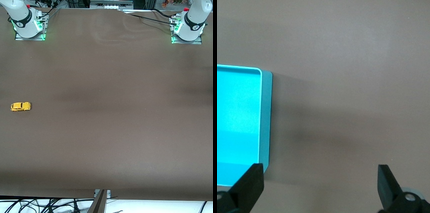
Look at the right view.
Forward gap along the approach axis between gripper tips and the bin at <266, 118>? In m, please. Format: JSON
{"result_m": 0.377}
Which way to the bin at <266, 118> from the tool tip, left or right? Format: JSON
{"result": "left"}
